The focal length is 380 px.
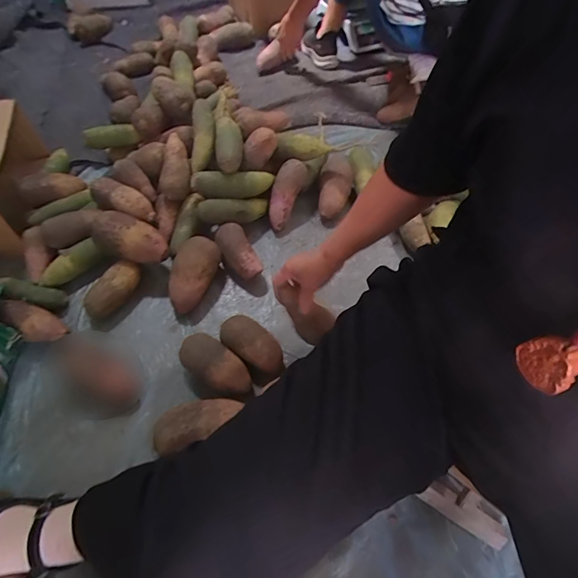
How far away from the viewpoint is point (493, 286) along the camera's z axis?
31.3 centimetres

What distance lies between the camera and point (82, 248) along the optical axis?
795 mm

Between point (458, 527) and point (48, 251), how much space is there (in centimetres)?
93.7

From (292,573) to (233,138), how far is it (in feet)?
2.724

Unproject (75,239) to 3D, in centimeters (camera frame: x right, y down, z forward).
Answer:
(-47.9, -11.1, 84.2)

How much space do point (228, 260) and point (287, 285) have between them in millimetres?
269

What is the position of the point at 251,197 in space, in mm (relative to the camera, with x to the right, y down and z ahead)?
(-89, -216, 887)

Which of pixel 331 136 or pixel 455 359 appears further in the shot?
pixel 331 136

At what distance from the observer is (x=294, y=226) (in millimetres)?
920

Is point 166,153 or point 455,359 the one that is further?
point 166,153

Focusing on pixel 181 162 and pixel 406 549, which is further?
pixel 181 162

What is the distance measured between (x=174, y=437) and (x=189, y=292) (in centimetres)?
28.8

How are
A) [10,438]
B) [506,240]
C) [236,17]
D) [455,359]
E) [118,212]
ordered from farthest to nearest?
1. [236,17]
2. [118,212]
3. [10,438]
4. [455,359]
5. [506,240]

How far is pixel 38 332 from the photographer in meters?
0.707

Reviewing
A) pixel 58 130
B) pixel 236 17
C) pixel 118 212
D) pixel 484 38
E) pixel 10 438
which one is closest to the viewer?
pixel 484 38

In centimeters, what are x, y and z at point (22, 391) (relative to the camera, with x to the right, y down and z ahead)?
(-48.3, 18.6, 68.0)

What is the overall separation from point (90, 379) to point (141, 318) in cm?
15.7

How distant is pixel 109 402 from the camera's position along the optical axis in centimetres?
64.9

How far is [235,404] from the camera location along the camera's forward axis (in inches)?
24.56

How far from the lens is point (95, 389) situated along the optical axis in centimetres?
65.2

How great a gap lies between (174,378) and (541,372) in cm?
61.5

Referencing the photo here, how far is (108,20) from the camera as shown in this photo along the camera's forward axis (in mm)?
1466

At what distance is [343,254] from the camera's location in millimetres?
530
